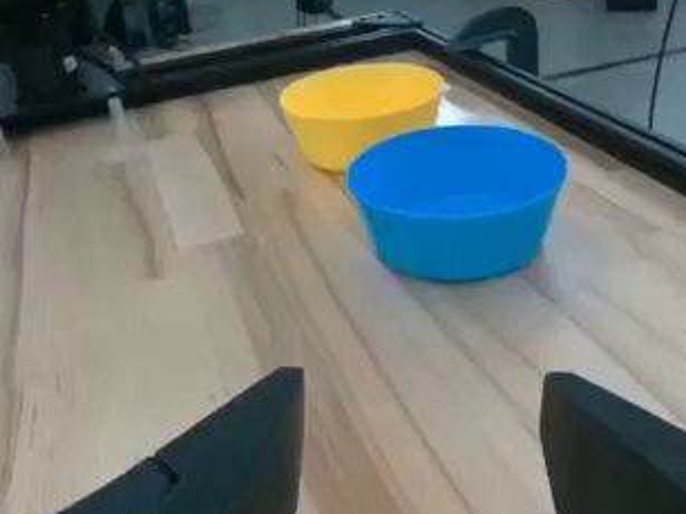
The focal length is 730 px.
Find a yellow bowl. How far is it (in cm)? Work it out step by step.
Position in the image: (387, 90)
Opposite edges: (297, 137), (431, 70)
Size in the image = sqrt((431 - 297)^2 + (137 - 70)^2) = 150 px
True size: about 11.4 cm
Distance from the camera = focal length * true size / size in the image = 730 * 11.4 / 150 = 55.5 cm
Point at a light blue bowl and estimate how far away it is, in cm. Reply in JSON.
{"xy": [456, 186], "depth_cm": 45.0}
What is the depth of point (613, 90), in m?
3.137
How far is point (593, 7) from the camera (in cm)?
423.9
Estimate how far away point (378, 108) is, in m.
0.559
